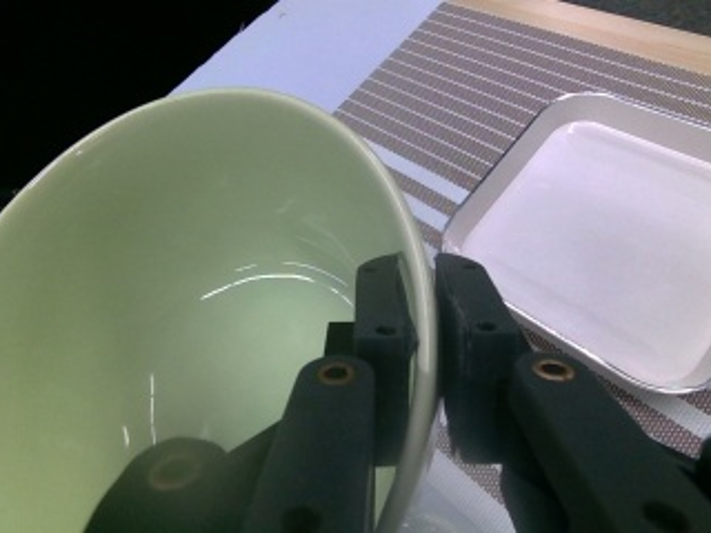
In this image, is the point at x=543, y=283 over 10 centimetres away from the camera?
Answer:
Yes.
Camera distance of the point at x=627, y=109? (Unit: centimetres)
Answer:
Close to 28.6 centimetres.
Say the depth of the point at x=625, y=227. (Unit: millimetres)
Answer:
The camera is 265 millimetres from the point at x=625, y=227.
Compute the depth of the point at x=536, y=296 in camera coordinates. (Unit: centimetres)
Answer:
Maybe 26.2 centimetres.
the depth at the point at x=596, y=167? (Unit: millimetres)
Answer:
Estimated at 288 millimetres.
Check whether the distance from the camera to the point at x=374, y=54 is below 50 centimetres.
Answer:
Yes.
